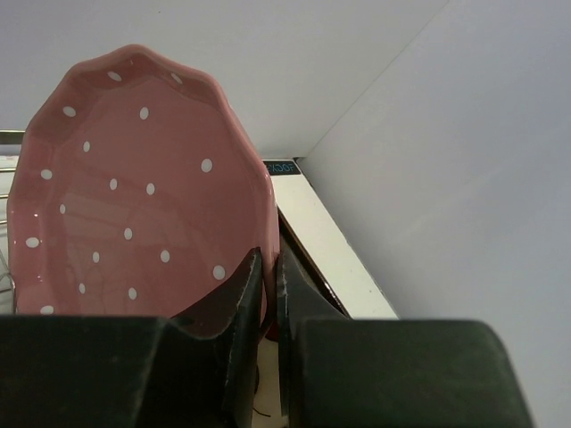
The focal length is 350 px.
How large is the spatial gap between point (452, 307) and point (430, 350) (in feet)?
2.060

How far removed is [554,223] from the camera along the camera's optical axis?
0.484 meters

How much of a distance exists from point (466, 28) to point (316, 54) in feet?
0.784

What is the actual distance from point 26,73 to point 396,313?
0.630 meters

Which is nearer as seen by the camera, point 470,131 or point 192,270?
point 192,270

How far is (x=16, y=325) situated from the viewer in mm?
34

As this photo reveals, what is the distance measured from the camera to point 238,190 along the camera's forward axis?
0.146 meters

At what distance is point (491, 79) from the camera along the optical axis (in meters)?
0.504

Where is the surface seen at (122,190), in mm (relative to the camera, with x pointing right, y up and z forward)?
(-86, 15, 183)

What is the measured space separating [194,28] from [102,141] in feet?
0.691

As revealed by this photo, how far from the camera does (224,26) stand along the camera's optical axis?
1.175ft

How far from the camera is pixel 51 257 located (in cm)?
21.1

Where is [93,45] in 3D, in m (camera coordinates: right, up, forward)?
(-0.171, 0.154, 0.307)

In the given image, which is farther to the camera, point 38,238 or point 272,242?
point 38,238

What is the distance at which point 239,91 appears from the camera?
456 millimetres

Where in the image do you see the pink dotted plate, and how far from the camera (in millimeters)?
(134, 196), 180 millimeters

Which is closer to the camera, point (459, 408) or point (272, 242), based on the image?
point (459, 408)

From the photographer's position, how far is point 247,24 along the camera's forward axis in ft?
1.217
